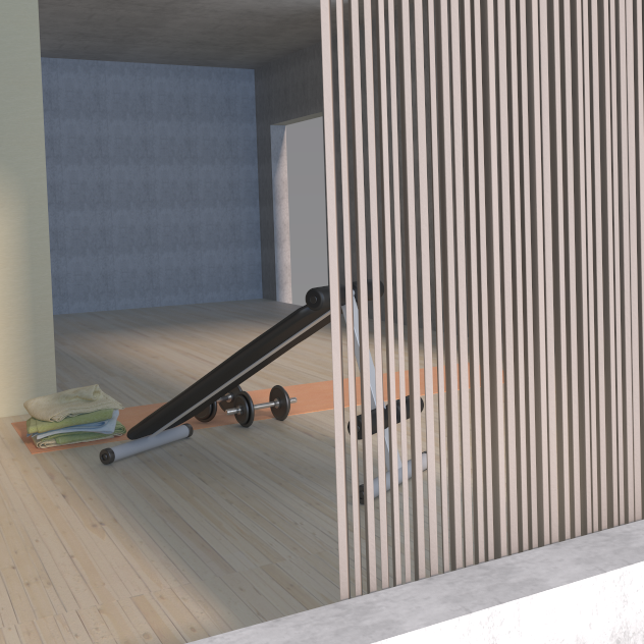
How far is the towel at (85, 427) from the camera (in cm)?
423.0
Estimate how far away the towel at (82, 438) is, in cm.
425.4
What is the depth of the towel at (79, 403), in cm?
423.2
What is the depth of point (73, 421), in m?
4.166
